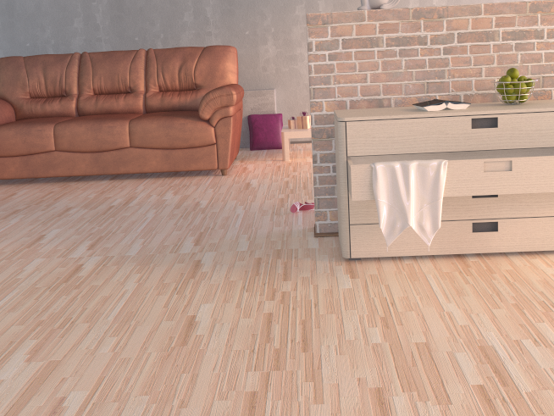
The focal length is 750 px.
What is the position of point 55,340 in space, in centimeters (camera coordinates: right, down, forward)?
(-73, 43, 248)

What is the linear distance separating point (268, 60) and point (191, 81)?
1204 millimetres

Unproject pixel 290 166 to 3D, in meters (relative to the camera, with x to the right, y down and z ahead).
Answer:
(0.10, -0.32, 5.83)

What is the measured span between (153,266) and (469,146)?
56.3 inches

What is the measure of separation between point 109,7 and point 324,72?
4164 mm

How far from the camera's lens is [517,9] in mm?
3377

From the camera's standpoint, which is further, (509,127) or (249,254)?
(249,254)

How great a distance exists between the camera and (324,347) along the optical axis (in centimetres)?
230

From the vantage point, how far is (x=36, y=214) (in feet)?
14.8

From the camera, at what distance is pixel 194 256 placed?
3.40 meters

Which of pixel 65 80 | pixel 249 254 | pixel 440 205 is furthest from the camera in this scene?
pixel 65 80

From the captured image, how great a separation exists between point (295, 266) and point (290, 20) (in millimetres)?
4295

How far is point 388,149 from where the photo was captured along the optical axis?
10.1 feet

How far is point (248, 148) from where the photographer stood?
701 centimetres

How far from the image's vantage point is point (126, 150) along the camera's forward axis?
217 inches

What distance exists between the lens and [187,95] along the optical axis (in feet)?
19.8

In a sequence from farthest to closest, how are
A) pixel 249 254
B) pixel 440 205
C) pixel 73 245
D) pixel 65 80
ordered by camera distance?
pixel 65 80 → pixel 73 245 → pixel 249 254 → pixel 440 205

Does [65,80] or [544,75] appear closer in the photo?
[544,75]

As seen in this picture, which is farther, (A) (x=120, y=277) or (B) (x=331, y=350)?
(A) (x=120, y=277)

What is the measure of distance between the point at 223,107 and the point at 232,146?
33 centimetres

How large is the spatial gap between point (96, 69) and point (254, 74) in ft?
5.24

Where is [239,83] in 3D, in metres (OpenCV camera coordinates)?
(-0.36, -1.19, 7.11)

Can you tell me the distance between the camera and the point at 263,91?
273 inches
